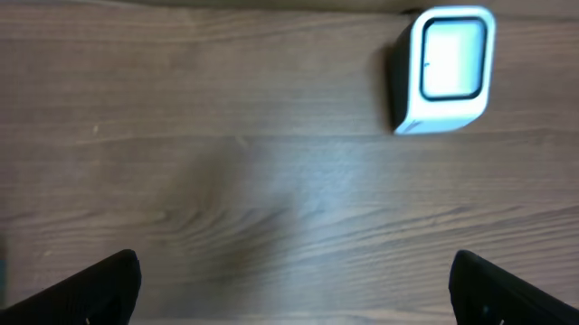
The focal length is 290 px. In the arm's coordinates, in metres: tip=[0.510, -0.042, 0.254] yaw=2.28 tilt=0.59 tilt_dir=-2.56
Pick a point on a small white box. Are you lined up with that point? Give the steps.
Small white box: at (441, 58)
Spot straight below the gripper: (270, 219)
Error right in the image ≈ 0.172 m
Error up in the image ≈ 0.170 m
Image right, in the arm's axes = (cos(yaw), sin(yaw)) = (cos(2.28), sin(2.28)) = (-0.651, 0.759)
Image up, in the arm's axes = (-sin(yaw), cos(yaw)) = (-0.759, -0.651)
Move = error right * image right + error up * image up = 0.172 * (-0.651, 0.759) + 0.170 * (-0.759, -0.651) = (-0.241, 0.020) m
New position = tip + move = (0.510, -0.042) + (-0.241, 0.020) = (0.269, -0.022) m
Distance to move = sqrt((-0.241)^2 + 0.020^2) = 0.242 m
Lined up (within 0.02 m)? 0.242 >= 0.02, so no
